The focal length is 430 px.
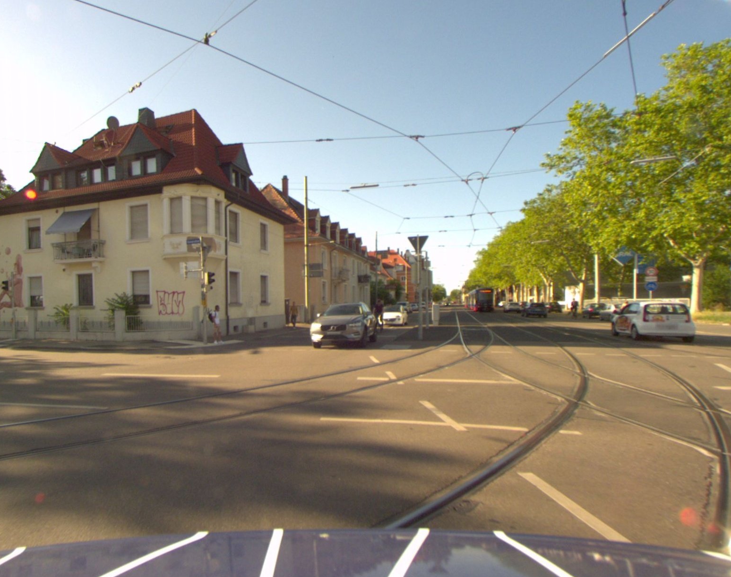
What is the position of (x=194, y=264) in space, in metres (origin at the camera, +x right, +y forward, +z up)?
(-7.52, 17.64, 1.06)

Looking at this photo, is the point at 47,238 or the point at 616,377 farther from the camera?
the point at 47,238

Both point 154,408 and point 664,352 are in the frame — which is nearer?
point 154,408

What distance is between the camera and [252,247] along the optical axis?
24.8m

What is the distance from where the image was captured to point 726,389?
8564mm

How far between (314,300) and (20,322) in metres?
22.3

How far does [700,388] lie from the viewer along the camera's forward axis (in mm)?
8748

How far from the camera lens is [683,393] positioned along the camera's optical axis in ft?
27.0

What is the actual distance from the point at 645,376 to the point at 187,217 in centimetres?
1719

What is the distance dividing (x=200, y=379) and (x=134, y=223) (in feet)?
48.0

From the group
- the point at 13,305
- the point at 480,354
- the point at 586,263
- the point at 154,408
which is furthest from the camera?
the point at 586,263

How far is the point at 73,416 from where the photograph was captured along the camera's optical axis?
569 centimetres

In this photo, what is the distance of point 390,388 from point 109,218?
19.3 m

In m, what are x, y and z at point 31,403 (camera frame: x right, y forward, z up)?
(-5.89, 6.44, -2.01)

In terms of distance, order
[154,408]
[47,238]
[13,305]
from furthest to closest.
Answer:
[47,238]
[13,305]
[154,408]

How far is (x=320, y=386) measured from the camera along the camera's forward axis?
7.77 meters

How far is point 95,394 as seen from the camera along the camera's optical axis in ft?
24.0

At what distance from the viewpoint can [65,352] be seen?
50.2 ft

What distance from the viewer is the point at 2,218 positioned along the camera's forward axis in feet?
71.0

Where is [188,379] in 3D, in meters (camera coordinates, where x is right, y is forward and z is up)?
(-4.06, 9.07, -2.07)

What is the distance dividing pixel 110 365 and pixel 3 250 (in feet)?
57.9

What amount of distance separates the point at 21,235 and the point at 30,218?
1.62 metres

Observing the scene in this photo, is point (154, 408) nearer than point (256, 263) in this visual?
Yes
